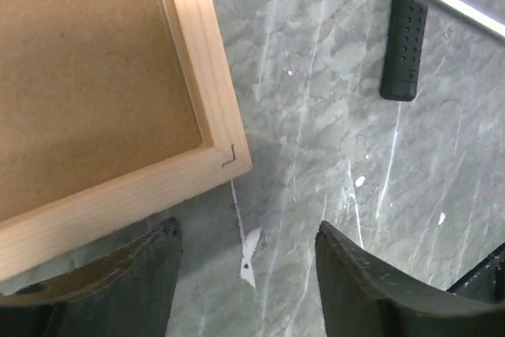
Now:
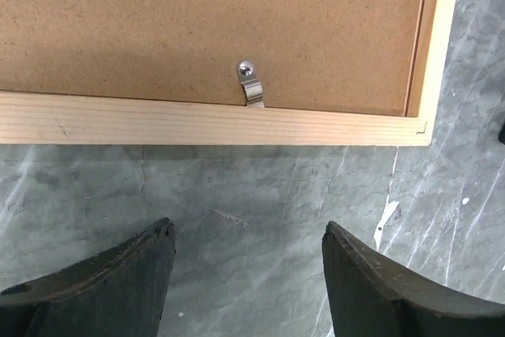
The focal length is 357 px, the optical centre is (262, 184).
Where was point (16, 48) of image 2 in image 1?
out of view
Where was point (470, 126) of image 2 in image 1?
[333, 98]
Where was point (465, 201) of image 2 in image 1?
[360, 182]
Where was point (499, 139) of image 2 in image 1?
[382, 96]
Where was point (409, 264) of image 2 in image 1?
[307, 278]
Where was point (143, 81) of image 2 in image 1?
out of view
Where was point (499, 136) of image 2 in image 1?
[380, 92]
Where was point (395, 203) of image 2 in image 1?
[256, 231]
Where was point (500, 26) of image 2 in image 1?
out of view
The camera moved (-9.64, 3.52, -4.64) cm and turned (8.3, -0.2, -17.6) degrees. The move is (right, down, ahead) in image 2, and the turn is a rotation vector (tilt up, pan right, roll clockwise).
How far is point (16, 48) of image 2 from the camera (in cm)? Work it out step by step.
Match in image 1: out of view, so can't triangulate
Depth by eye ≈ 10.6 cm
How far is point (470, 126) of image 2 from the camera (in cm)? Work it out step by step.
Match in image 1: (333, 98)
Lens distortion: small
Without the rotation = (333, 98) rotated by (-8.3, 0.2, 17.6) degrees = (347, 175)
Disparity in x = 347 - 470 = -123 px
Pixels from centre = 347 - 262 = 85 px
Depth = (focal length × move right - pixels from centre × move ahead) / disparity = (357 × (-9.64) - 85 × (-4.64)) / (-123) = (-3441.48 - (-394.4)) / (-123) = -3047.08 / (-123) = 24.8 cm
